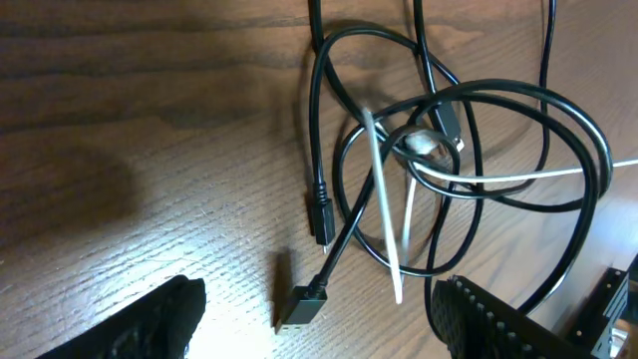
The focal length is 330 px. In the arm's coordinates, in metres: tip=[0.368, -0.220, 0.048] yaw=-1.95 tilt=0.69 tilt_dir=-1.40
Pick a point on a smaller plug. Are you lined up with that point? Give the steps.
Smaller plug: at (321, 224)
Spot straight below the gripper: (242, 243)
Error right in the image ≈ 0.038 m
Error up in the image ≈ 0.004 m
Image right, in the arm's axes = (cos(yaw), sin(yaw)) = (cos(-1.95), sin(-1.95)) = (-0.370, -0.929)
Image up, in the arm's axes = (-sin(yaw), cos(yaw)) = (0.929, -0.370)
Move = error right × image right + error up × image up = 0.038 × (-0.370, -0.929) + 0.004 × (0.929, -0.370) = (-0.010, -0.037) m
Target = tip + move = (0.368, -0.220) + (-0.010, -0.037) = (0.358, -0.257) m
Length of the move = √((-0.010)² + (-0.037)²) = 0.038 m
Lined up (within 0.02 m)? 0.038 ≥ 0.02, so no
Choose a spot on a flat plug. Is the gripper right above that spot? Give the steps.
Flat plug: at (300, 308)
Spot straight below the gripper: (242, 243)
Error right in the image ≈ 0.022 m
Error up in the image ≈ -0.032 m
Image right, in the arm's axes = (cos(yaw), sin(yaw)) = (cos(-1.95), sin(-1.95)) = (-0.370, -0.929)
Image up, in the arm's axes = (-sin(yaw), cos(yaw)) = (0.929, -0.370)
Move = error right × image right + error up × image up = 0.022 × (-0.370, -0.929) + (-0.032) × (0.929, -0.370) = (-0.038, -0.009) m
Target = tip + move = (0.368, -0.220) + (-0.038, -0.009) = (0.330, -0.229) m
Length of the move = √((-0.038)² + (-0.009)²) = 0.039 m
Lined up (within 0.02 m)? 0.039 ≥ 0.02, so no
